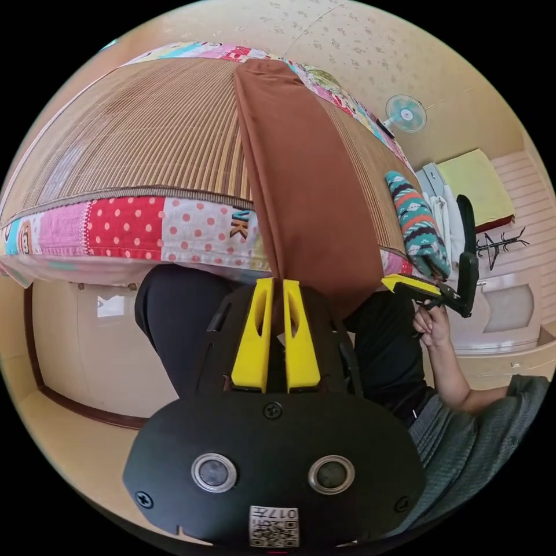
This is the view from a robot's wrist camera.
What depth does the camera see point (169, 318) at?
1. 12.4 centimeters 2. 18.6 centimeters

2

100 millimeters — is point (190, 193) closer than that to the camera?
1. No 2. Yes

1

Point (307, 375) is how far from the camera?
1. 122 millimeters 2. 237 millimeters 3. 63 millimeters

3

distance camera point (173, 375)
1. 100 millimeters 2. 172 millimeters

2

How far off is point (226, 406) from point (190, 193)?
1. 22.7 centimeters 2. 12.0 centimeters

1

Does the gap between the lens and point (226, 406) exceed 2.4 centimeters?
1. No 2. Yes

2

